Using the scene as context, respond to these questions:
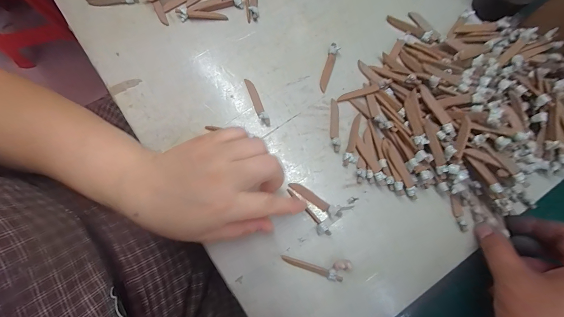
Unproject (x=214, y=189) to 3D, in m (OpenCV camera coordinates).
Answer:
(-0.051, 0.023, 0.196)

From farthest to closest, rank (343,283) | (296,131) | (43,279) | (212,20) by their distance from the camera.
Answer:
(212,20)
(296,131)
(343,283)
(43,279)

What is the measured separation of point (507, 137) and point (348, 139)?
0.14 m

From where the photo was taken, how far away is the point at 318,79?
29.3 centimetres

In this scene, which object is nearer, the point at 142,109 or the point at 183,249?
the point at 142,109

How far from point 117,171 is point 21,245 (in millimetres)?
75

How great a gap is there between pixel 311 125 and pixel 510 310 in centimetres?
21.7

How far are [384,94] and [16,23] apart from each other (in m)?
1.67

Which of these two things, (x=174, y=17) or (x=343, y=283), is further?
(x=174, y=17)

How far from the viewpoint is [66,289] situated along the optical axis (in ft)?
0.66

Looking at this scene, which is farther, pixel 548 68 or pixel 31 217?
pixel 548 68

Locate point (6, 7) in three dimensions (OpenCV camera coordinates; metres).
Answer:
(-1.194, -0.657, 1.137)

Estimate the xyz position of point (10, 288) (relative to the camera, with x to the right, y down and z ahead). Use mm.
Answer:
(-177, 85, 171)

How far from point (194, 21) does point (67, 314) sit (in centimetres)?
30.7

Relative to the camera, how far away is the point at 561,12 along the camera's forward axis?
0.874 ft

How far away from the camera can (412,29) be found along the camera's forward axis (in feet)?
0.99

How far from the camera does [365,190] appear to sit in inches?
10.55

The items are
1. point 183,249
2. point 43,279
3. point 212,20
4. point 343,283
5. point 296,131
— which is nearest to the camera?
point 43,279

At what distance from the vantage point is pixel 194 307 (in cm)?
34.0

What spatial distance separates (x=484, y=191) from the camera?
251 mm

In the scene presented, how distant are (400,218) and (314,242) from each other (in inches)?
3.53

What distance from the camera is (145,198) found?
7.89 inches

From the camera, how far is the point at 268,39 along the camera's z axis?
0.30m
